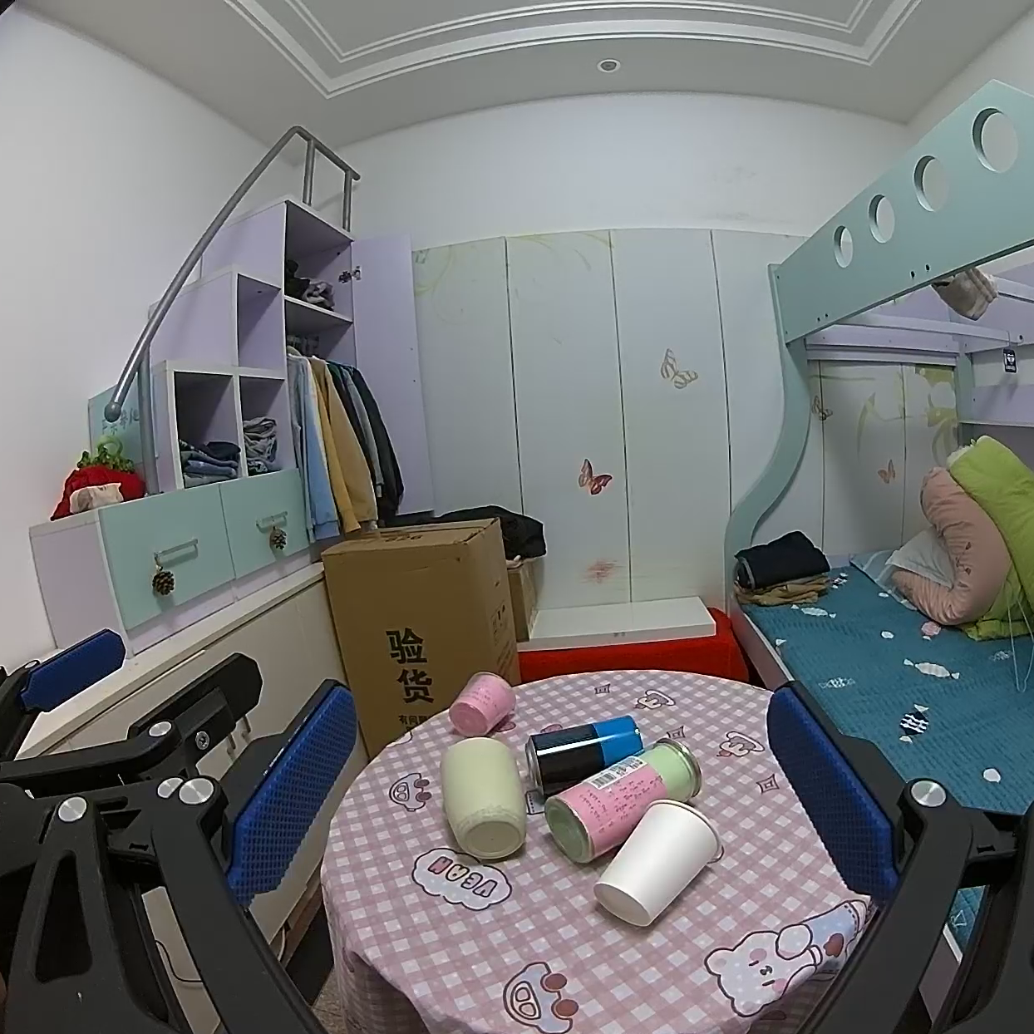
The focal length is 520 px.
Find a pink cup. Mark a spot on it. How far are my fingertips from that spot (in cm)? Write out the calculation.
Where the fingertips would meet: at (563, 682), depth ≈ 12.9 cm
Pink cup: at (482, 703), depth ≈ 60.1 cm
Ahead = object depth − fingertip depth = 60.1 − 12.9 = 47.2 cm
Right of the fingertips ≈ -9.4 cm
Down from the fingertips ≈ 16.2 cm
Total distance = √(ahead² + right² + down²) = √(47.2² + (-9.4)² + 16.2²) = 50.8 cm
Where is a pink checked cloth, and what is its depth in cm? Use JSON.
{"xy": [528, 940], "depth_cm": 30.1}
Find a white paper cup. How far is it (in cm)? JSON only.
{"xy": [658, 850], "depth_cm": 32.5}
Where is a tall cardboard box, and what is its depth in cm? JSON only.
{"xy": [428, 615], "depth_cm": 127.3}
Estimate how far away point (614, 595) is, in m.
1.98
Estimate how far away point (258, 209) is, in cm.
121.4
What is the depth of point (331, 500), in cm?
139.0
